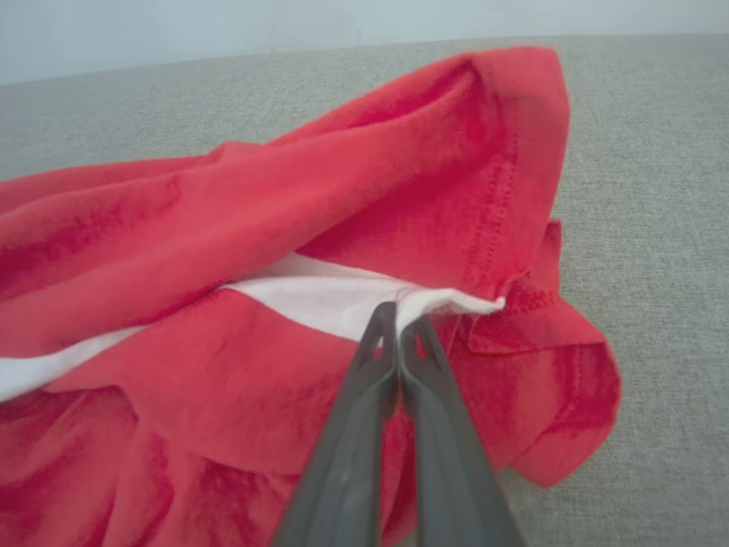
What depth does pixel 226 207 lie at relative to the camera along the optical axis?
13.3 cm

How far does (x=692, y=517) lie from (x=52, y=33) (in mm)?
738

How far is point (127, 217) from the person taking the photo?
148mm

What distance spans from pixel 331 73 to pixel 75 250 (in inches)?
7.74

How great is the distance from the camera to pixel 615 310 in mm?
132

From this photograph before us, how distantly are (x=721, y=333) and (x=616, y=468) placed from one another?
67mm

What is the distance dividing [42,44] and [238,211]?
0.60 metres

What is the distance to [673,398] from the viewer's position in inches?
4.39

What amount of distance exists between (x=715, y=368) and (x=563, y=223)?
8.0cm

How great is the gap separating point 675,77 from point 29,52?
0.72m

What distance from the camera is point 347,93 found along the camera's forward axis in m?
0.25

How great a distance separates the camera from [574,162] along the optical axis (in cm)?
17.8

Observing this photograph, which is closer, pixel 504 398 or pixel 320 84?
pixel 504 398

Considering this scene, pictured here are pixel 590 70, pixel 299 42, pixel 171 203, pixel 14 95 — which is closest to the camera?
pixel 171 203

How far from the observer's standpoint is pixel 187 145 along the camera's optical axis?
0.785ft

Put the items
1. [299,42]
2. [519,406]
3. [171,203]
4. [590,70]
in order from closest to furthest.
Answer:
[519,406] < [171,203] < [590,70] < [299,42]

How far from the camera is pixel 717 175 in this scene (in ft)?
0.52

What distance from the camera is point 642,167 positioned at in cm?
16.8

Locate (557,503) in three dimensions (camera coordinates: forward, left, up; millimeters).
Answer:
(105, -61, -72)

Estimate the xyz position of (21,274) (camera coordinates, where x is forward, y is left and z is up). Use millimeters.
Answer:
(151, 127, -1)

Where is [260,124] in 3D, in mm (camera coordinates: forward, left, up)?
(242, 62, 90)

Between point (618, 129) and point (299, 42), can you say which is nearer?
point (618, 129)

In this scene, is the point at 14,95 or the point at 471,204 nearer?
the point at 471,204
